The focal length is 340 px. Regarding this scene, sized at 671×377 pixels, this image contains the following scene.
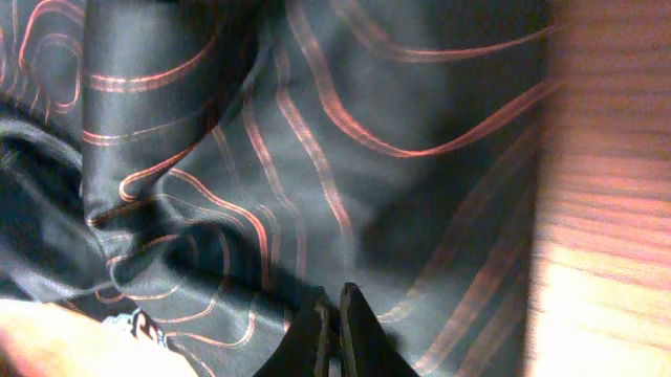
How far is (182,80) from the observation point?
0.363 feet

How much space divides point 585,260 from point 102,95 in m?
0.163

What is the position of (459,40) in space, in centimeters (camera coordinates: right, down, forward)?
(3.6, -4.1, 9.5)

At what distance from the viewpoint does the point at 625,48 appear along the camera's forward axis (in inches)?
3.26

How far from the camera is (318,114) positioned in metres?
0.115

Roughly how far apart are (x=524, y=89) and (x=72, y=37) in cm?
16.3

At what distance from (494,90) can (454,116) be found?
0.013m

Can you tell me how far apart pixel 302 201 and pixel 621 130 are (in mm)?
98

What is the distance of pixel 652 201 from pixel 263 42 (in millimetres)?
124

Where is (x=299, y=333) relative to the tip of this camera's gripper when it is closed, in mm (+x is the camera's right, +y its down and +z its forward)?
(-6, -6, -28)

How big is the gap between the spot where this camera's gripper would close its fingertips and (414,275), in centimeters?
4.1

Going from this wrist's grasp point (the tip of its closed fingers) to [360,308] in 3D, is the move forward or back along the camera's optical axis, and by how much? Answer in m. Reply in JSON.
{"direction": "back", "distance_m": 0.018}

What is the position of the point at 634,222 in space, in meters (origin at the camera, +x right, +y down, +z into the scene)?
(0.083, 0.010, 0.092)

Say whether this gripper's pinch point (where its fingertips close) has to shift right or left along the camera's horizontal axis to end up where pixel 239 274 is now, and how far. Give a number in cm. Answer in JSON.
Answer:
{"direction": "left", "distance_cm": 4.0}

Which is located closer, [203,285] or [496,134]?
[496,134]

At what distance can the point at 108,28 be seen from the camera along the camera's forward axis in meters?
0.104

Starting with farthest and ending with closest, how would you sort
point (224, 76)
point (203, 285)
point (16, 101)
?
point (16, 101) > point (203, 285) > point (224, 76)

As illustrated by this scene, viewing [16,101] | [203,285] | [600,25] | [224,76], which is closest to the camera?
[600,25]

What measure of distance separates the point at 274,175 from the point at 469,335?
0.306ft

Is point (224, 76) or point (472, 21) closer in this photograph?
point (472, 21)

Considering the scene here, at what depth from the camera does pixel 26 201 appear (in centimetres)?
18.5

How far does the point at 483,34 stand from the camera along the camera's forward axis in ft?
0.306

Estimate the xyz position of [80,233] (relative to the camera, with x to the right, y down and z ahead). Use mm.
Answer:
(-136, 25, 182)

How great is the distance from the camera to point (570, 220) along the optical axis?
0.098 m

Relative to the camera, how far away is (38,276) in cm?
19.4

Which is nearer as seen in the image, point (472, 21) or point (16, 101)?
point (472, 21)

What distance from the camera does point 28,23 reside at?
0.463ft
